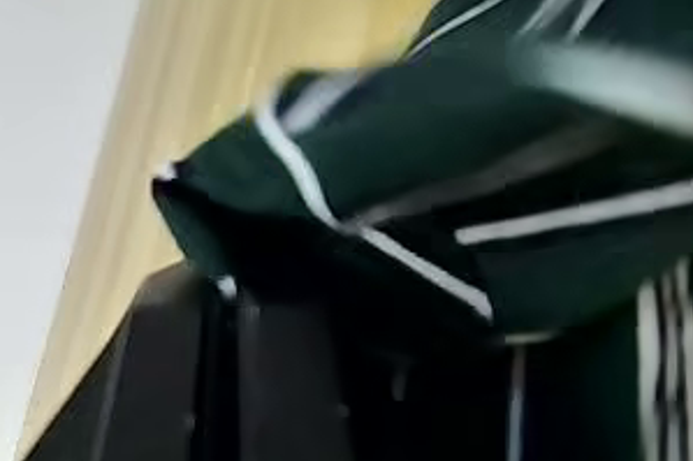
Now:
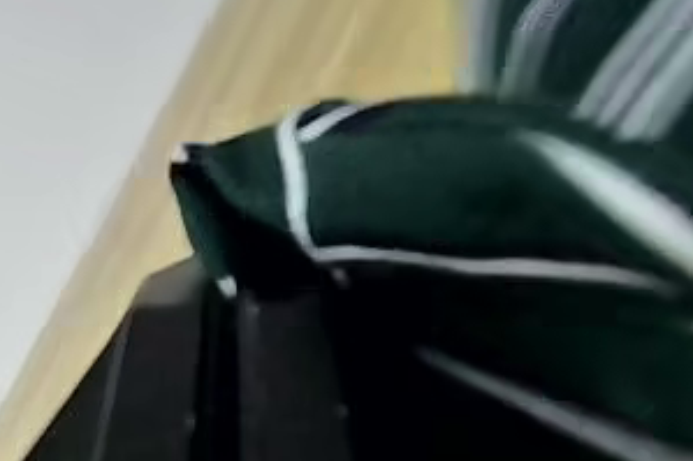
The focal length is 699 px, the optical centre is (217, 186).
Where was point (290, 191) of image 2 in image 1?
moved
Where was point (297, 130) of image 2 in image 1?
on the gripper
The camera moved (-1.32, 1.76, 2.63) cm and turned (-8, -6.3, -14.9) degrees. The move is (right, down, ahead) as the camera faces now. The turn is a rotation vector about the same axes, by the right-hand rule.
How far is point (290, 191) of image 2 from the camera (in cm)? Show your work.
Match in image 1: it moved, so can't triangulate
Depth by eye ≈ 7.7 cm
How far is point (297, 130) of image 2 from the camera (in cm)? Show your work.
Match in image 1: it moves with the camera, so can't triangulate
Depth by eye ≈ 8.1 cm
